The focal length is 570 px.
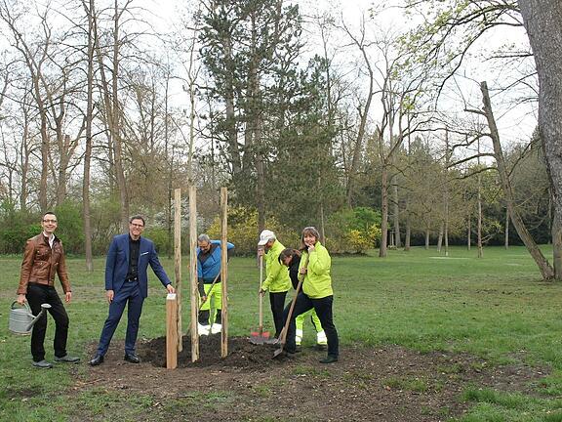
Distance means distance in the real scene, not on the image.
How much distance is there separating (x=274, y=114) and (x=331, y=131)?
266cm

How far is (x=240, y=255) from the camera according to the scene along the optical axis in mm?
36818

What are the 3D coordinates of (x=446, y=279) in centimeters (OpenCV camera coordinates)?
(619, 258, 2183)

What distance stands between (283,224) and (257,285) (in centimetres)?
773

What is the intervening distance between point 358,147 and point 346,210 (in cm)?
435

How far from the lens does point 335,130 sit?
24.7 m

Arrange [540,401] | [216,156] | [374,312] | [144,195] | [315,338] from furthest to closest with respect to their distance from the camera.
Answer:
[144,195]
[216,156]
[374,312]
[315,338]
[540,401]

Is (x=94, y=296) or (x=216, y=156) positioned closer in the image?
(x=94, y=296)

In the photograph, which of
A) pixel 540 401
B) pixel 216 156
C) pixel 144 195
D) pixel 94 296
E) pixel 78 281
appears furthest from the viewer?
pixel 144 195

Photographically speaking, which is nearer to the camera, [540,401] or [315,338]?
[540,401]

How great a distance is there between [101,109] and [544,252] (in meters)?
39.9

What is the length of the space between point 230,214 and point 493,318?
16.4 m

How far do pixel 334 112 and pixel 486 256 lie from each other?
60.0ft

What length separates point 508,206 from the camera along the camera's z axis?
20.2m

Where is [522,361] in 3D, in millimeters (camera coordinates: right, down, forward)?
(2974, 1861, 7229)

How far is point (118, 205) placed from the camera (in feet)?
121

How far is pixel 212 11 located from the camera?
919 inches

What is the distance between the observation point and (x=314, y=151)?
80.0 feet

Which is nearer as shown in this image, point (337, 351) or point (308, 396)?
point (308, 396)

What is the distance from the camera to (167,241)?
119ft

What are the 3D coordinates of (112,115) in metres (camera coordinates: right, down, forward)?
(-6.62, -3.75, 22.17)

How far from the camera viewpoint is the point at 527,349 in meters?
7.86

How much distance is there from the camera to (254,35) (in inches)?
903
